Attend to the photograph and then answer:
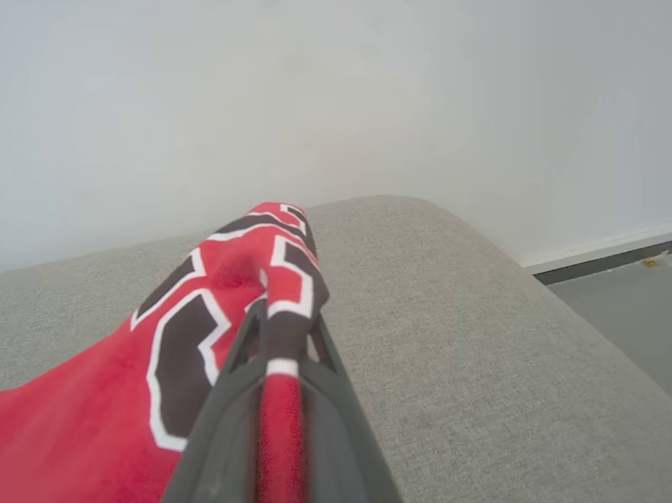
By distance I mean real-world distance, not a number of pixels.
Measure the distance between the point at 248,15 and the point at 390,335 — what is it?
34.0 centimetres

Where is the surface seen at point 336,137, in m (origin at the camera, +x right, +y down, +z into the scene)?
(-0.001, -0.135, 0.491)

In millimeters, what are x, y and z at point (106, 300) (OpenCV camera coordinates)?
(-146, 31, 244)

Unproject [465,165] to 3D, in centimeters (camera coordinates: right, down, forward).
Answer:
(16.9, -11.4, 56.7)

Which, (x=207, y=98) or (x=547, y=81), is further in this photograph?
(x=547, y=81)

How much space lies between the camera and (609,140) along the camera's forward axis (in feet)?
2.019

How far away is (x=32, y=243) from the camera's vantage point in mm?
437

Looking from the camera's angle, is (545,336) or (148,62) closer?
(545,336)

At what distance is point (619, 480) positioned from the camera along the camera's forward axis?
0.171m

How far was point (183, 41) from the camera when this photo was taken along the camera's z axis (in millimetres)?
384

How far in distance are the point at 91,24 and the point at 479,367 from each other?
1.373 ft

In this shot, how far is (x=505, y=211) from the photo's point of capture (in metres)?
0.638

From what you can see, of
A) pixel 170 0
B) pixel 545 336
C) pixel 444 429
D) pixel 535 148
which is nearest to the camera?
pixel 444 429

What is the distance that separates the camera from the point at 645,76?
0.569m

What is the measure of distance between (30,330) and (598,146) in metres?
0.707

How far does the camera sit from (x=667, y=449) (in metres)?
0.184

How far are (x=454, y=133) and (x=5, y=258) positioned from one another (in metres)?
0.566

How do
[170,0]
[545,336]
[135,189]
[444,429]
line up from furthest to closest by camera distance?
[135,189], [170,0], [545,336], [444,429]

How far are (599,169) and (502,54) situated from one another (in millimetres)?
269

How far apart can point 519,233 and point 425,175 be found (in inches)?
8.53

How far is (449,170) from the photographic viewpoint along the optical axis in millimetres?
564

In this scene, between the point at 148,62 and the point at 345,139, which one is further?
the point at 345,139

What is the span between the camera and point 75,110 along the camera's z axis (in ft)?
1.258
